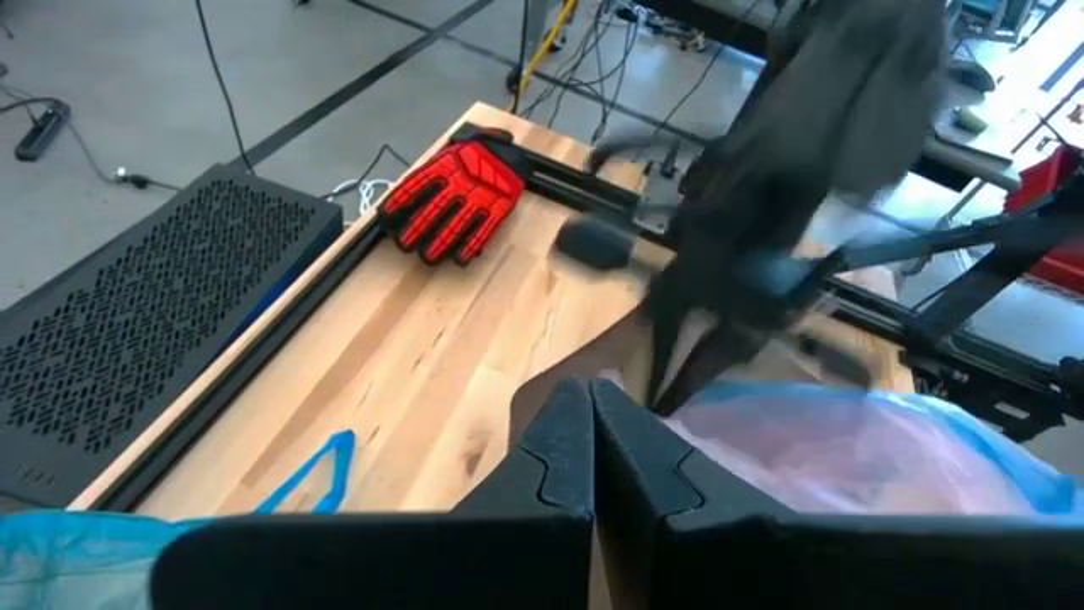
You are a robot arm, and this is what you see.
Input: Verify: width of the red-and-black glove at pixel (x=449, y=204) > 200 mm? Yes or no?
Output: No
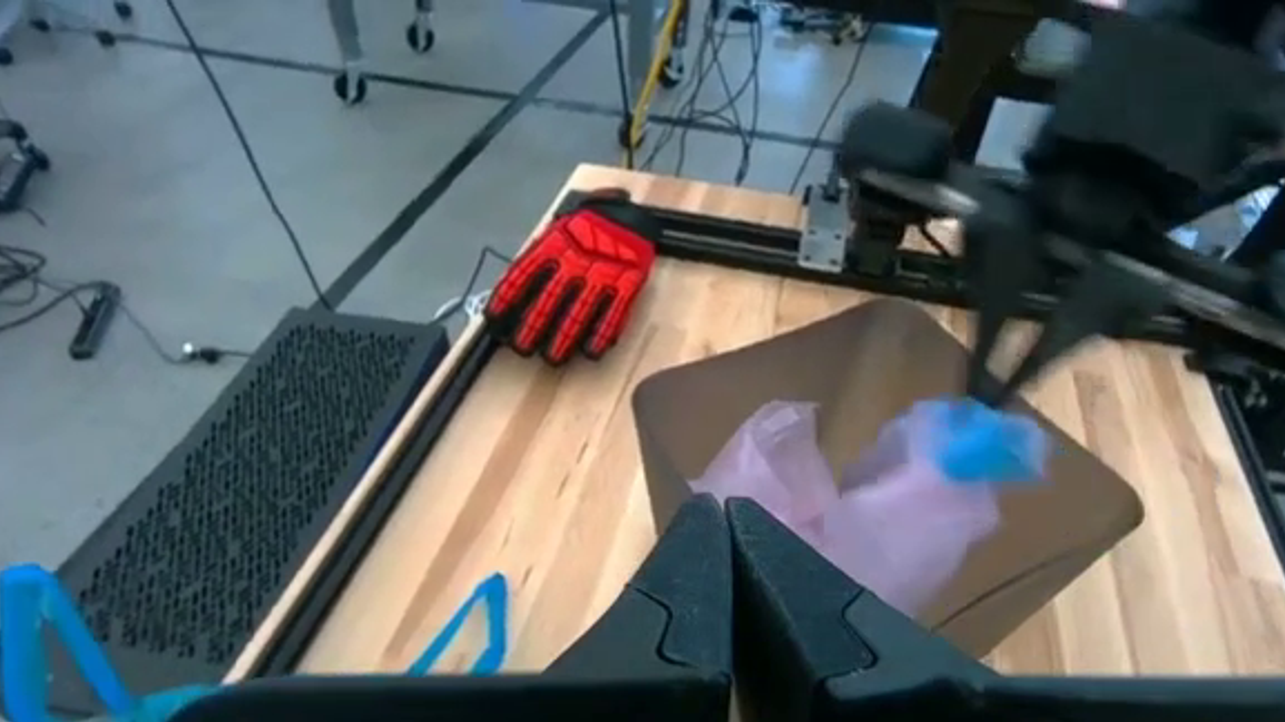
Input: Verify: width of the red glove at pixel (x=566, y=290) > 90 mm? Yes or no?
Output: Yes
